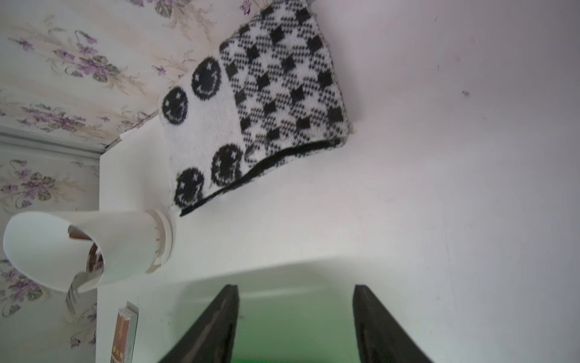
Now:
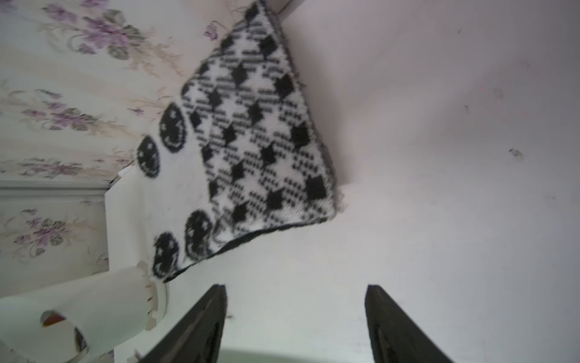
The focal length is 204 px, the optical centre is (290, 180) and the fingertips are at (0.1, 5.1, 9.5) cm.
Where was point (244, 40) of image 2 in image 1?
[283, 10]
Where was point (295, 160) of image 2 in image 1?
[320, 96]
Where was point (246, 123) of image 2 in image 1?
[279, 72]
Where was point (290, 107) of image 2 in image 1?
[319, 58]
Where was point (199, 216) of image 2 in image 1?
[229, 148]
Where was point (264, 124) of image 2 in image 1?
[295, 71]
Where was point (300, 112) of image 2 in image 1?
[326, 62]
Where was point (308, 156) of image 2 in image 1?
[331, 93]
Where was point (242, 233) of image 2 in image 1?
[274, 151]
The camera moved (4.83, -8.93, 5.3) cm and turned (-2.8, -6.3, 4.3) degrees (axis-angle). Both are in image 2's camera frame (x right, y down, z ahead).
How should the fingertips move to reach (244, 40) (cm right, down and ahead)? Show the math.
Same point in image 1: (283, 10)
Lens distortion: small
With the camera's turn undone = (283, 10) rotated by (2.8, 6.3, -4.3) degrees = (292, -7)
Shift in x = 292 − 244 = 48 px
Pixels from centre = 292 − 290 = 2 px
Depth = (focal length × move right − pixels from centre × move ahead) ÷ shift = (204 × 4.83 − 2 × 5.3) ÷ 48 = (985.32 − 10.6) ÷ 48 = 974.72 ÷ 48 = 20.3 cm
Right of the camera ≈ -4.6 cm
Down from the camera ≈ -13.0 cm
From the fingertips = (right, down, depth) − fingertips = (-4.6, -13.0, 20.3) − (0.1, 5.1, 9.5) = (-4.7, -18.1, 10.8) cm
Would closing now pinch that exact spot? no
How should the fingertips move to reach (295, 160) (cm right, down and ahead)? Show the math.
Same point in image 1: (320, 96)
Lens distortion: small, but non-square pixels can throw off triangulation
Depth ≈ 17.2 cm
Right of the camera = (x − centre x) × depth ÷ focal length = (295 − 290) × 17.2 ÷ 204 = 0.4 cm
Down from the camera = (y − centre y) × depth ÷ focal length = (160 − 180) × 17.2 ÷ 204 = -1.7 cm
From the fingertips = (right, down, depth) − fingertips = (0.4, -1.7, 17.2) − (0.1, 5.1, 9.5) = (0.3, -6.8, 7.7) cm
Would closing now pinch that exact spot? no
